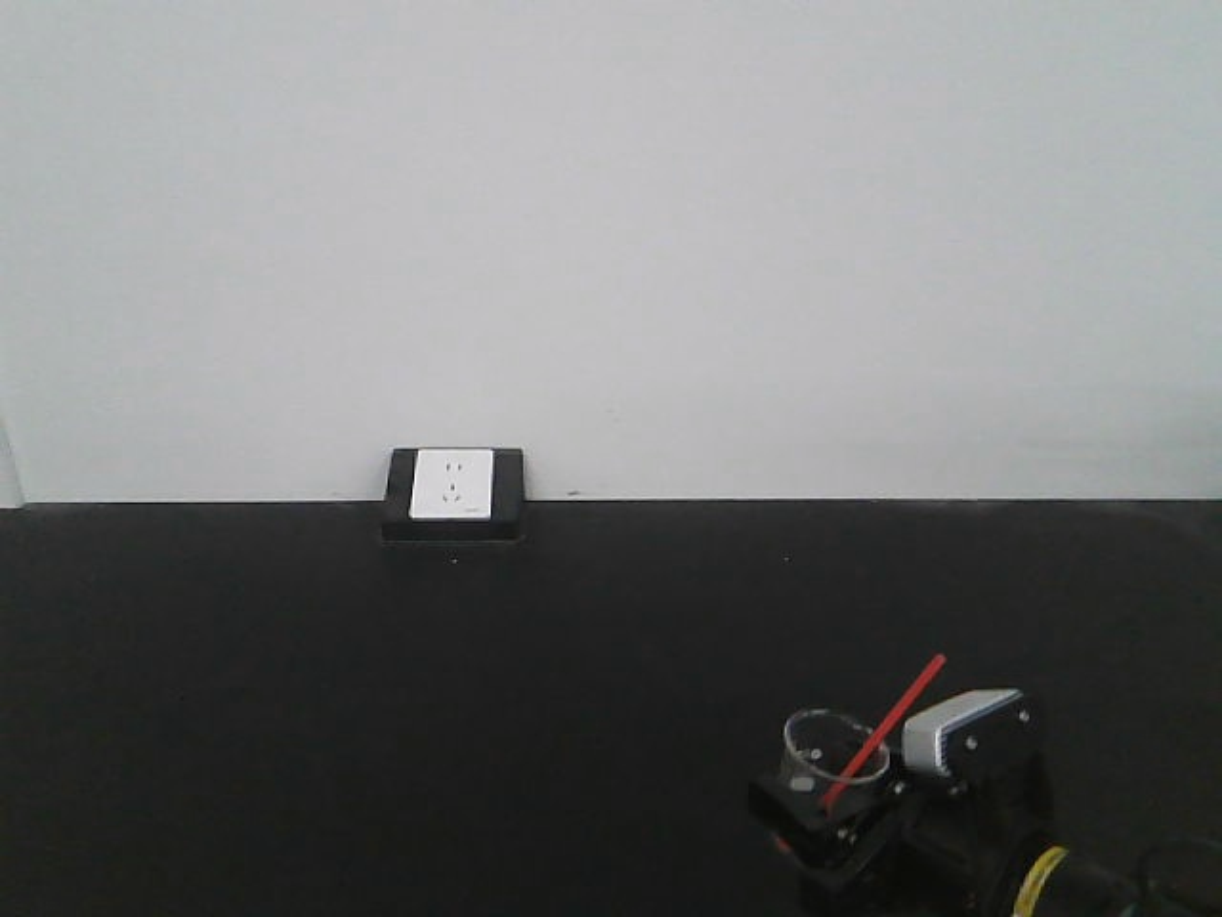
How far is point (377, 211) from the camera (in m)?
0.960
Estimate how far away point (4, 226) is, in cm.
94.9
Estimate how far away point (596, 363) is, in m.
1.032
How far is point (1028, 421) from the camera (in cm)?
107.5
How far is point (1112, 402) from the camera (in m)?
1.061
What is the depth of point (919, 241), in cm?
98.2
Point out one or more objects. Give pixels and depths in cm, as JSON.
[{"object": "red stirring rod", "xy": [892, 719], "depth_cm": 55.6}, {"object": "black socket mounting box", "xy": [508, 522], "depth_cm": 101.7}]
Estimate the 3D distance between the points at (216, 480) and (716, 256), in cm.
62.6
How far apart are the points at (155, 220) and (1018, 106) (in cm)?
87.4
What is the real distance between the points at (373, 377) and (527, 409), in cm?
17.2
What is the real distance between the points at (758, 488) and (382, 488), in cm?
43.5
